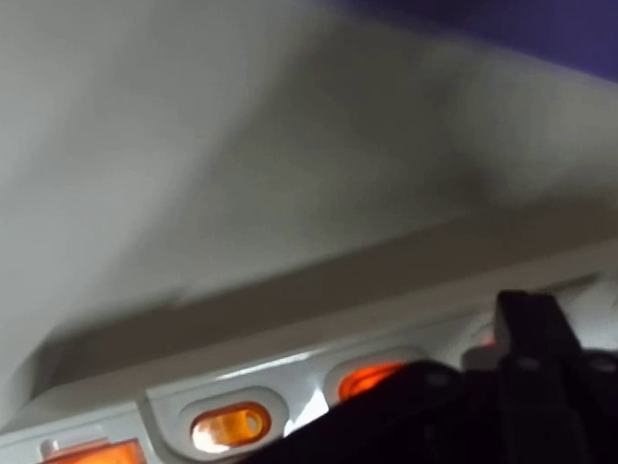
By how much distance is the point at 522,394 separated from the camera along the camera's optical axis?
4.26 inches

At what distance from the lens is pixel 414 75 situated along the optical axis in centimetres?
20.1

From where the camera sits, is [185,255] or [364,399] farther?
[185,255]

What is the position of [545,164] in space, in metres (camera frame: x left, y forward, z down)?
(-0.075, 0.202, -0.022)

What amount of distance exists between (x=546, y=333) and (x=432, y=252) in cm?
7.4

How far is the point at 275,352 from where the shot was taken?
184mm

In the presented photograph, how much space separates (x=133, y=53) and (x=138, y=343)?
3.52 inches

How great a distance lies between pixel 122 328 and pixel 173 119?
0.068 metres

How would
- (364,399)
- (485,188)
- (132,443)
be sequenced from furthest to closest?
(485,188), (132,443), (364,399)

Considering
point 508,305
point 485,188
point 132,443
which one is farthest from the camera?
point 485,188

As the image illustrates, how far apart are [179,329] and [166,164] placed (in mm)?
53

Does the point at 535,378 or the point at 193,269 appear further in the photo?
the point at 193,269

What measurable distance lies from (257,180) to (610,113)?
11.4 centimetres

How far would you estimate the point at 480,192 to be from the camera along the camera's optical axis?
0.205m

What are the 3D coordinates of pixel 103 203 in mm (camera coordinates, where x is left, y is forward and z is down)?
(62, 214, -8)

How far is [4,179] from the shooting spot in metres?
0.215

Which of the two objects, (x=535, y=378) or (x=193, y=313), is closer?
(x=535, y=378)

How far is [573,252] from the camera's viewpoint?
187 millimetres

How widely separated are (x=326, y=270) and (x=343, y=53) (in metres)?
0.068

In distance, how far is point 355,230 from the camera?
20.9 cm

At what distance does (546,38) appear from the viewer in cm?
19.6

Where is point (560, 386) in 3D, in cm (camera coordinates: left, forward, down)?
(-4.6, 11.3, 2.8)

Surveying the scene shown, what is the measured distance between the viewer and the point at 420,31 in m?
0.199
